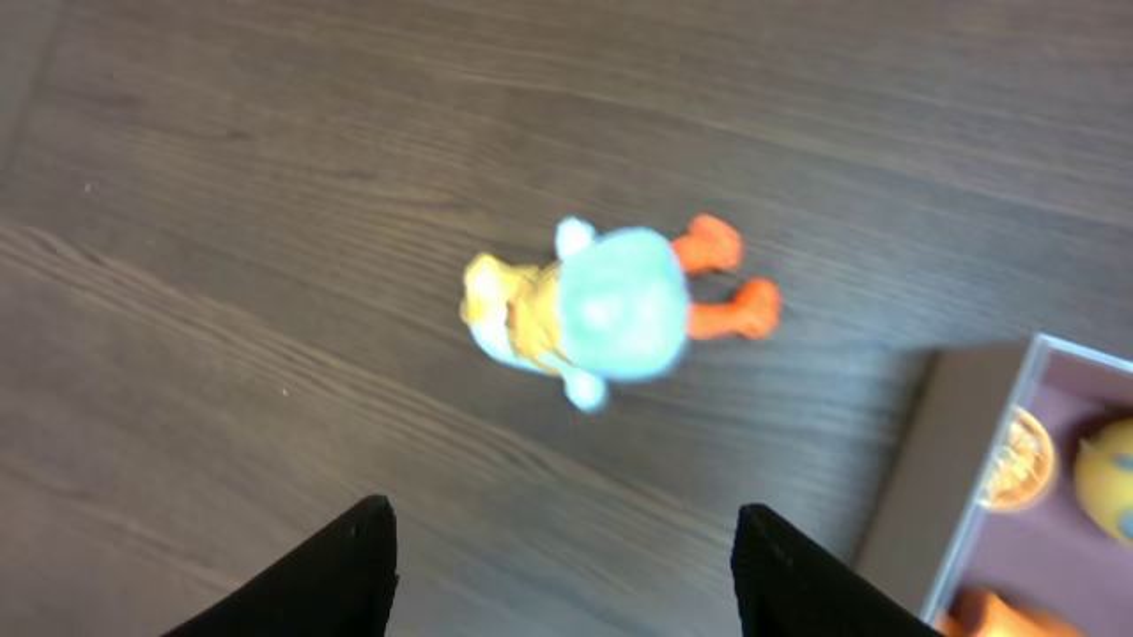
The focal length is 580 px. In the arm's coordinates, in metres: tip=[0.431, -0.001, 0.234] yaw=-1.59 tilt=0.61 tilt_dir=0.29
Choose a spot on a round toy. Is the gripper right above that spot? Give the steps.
Round toy: pixel (1103, 468)
Spot straight below the gripper: (652, 428)
Error right in the picture ≈ 0.199 m
Error up in the picture ≈ -0.011 m
Picture right, in the arm's axes = (cos(yaw), sin(yaw)) = (cos(-1.59), sin(-1.59)) = (-0.019, -1.000)
Picture up, in the arm's axes = (-sin(yaw), cos(yaw)) = (1.000, -0.019)
Move = error right × picture right + error up × picture up = 0.199 × (-0.019, -1.000) + (-0.011) × (1.000, -0.019) = (-0.015, -0.199) m
Goal = tip + move = (0.431, -0.001) + (-0.015, -0.199) = (0.416, -0.200) m
Distance to move = √((-0.015)² + (-0.199)²) = 0.200 m
Lined up (within 0.02 m)? 0.200 ≥ 0.02, so no
